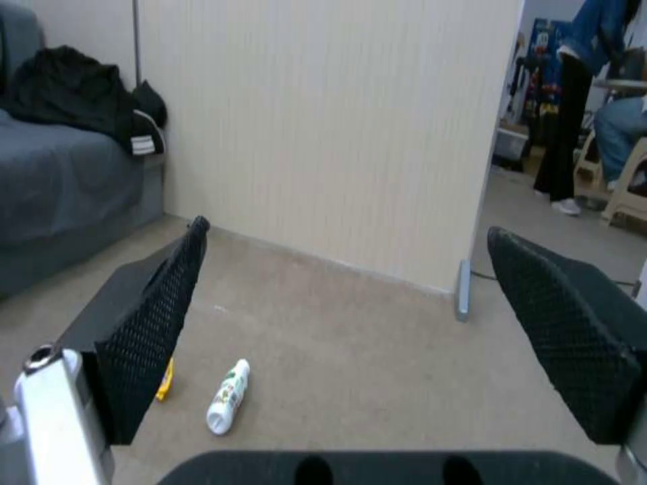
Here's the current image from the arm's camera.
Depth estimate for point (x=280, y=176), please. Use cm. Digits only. 121.4
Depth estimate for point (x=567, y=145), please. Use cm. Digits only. 245.1
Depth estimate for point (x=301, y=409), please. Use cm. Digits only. 68.6
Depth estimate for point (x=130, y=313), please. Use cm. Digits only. 8.3
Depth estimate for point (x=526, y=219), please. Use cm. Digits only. 208.2
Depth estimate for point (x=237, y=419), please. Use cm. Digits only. 64.8
